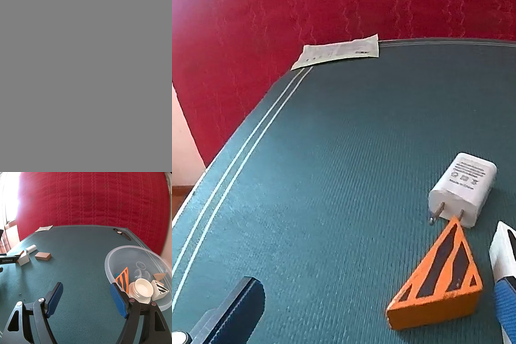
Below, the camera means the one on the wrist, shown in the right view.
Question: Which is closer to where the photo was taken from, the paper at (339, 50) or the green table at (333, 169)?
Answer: The green table

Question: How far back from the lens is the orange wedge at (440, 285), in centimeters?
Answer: 11.2 cm

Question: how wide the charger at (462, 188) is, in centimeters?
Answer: 3.0 cm

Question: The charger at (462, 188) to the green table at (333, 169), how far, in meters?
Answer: 0.104 m

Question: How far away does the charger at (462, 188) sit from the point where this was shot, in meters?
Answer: 0.155 m

